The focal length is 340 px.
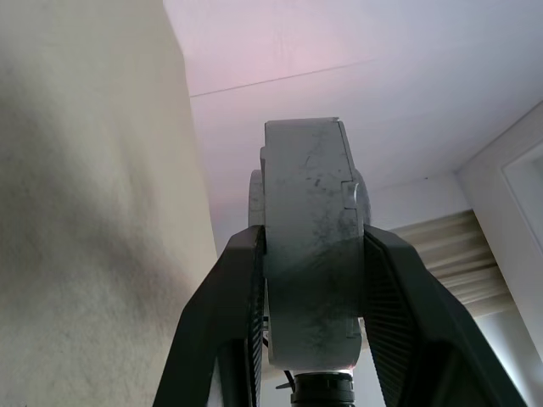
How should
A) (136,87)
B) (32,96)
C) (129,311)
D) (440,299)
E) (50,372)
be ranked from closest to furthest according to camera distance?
(440,299), (50,372), (32,96), (129,311), (136,87)

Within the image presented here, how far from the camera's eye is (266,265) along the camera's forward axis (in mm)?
90

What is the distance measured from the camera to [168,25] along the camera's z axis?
74.1 centimetres

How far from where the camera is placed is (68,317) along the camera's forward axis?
0.153 meters

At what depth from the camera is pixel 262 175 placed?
10.0 centimetres

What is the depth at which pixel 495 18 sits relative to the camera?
2.869 feet

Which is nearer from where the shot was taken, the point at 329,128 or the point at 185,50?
the point at 329,128

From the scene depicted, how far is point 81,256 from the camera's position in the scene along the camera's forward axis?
176mm

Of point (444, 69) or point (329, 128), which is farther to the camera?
point (444, 69)

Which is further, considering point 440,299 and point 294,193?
point 294,193

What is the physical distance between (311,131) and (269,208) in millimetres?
32

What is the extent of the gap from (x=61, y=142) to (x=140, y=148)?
0.463ft

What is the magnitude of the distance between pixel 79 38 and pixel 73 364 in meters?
0.218

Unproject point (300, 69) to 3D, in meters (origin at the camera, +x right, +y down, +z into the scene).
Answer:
(0.081, -0.397, 0.955)

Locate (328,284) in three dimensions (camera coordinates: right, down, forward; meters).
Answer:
(0.015, 0.021, 0.089)

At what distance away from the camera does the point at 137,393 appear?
20.5 cm

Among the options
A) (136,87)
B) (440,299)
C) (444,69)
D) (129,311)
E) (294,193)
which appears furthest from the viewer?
(444,69)

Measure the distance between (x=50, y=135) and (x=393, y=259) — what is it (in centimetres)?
18.1

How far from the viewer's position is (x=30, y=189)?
0.482ft

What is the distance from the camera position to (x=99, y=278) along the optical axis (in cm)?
19.0

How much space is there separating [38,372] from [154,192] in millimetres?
224

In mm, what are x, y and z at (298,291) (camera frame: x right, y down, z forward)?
(7, 23, 90)

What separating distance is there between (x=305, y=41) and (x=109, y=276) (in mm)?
840
